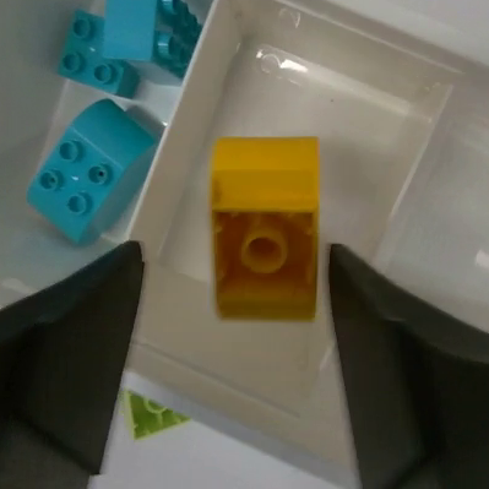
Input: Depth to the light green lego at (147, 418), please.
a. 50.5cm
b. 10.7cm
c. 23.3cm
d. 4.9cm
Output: c
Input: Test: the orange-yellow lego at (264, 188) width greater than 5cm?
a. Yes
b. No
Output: b
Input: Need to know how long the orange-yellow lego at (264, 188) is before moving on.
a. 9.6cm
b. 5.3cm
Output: b
